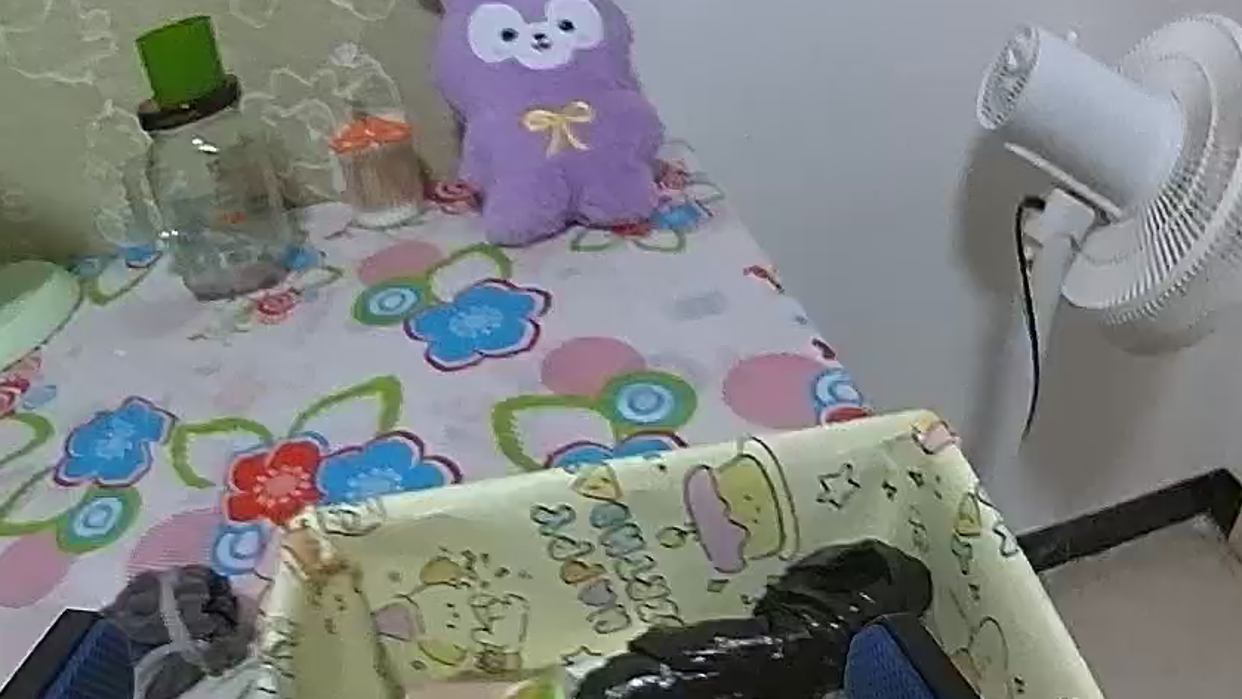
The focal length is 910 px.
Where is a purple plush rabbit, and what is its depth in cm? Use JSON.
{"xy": [532, 45], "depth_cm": 57.8}
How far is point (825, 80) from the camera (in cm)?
70.4
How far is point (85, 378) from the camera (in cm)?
55.8
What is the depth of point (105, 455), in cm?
48.0
